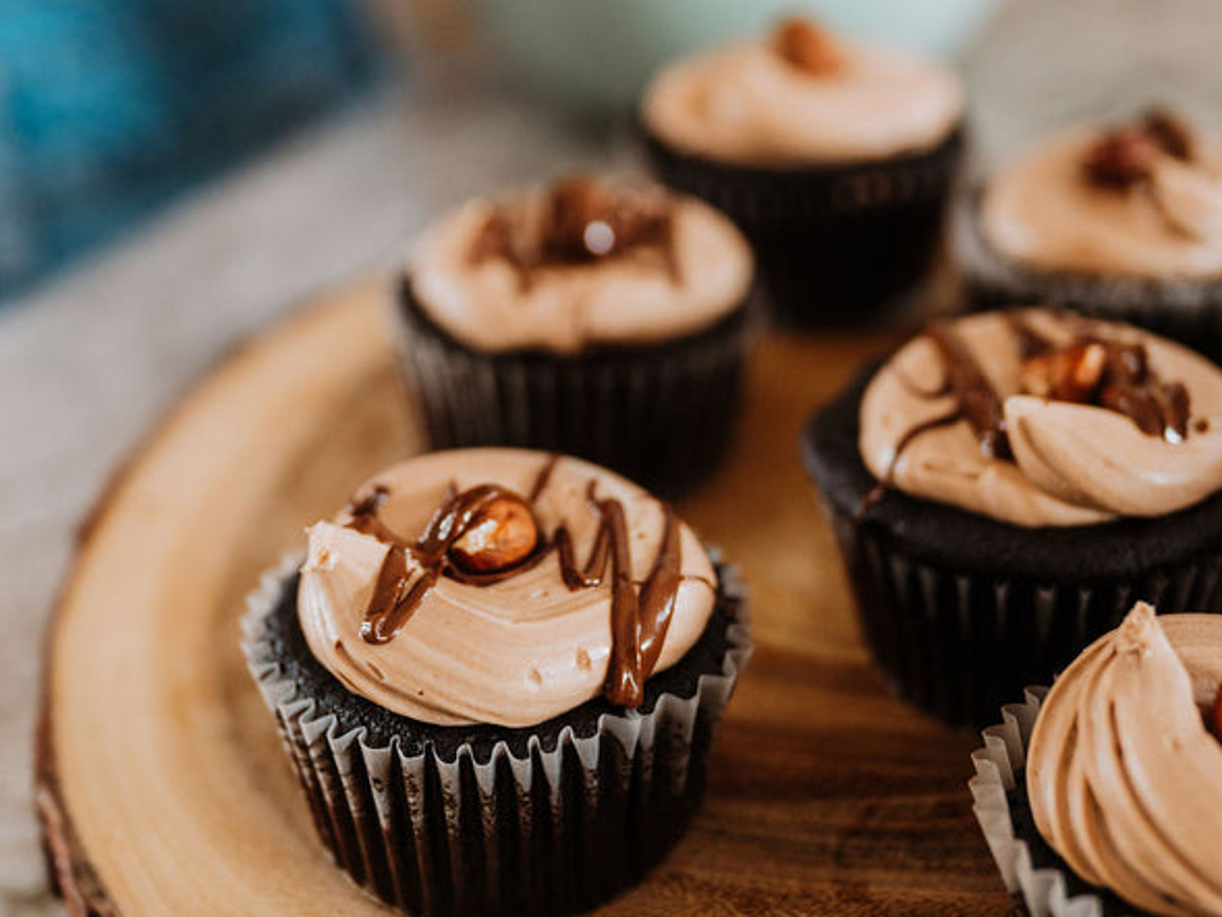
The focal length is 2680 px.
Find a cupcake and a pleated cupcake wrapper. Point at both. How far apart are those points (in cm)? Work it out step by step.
Cupcake: pixel (496, 681), depth ≈ 40.2 cm
Pleated cupcake wrapper: pixel (503, 795), depth ≈ 40.4 cm
Offset in the image plane ≈ 1.8 cm
Depth offset = 40.4 - 40.2 = 0.2 cm
Straight-line distance = √(offset in the image plane² + depth offset²) = √(1.8² + 0.2²) = 1.8 cm
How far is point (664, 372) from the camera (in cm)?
49.3
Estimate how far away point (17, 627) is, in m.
0.481
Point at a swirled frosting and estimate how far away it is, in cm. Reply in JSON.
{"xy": [503, 613], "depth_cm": 40.5}
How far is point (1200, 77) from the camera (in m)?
0.670
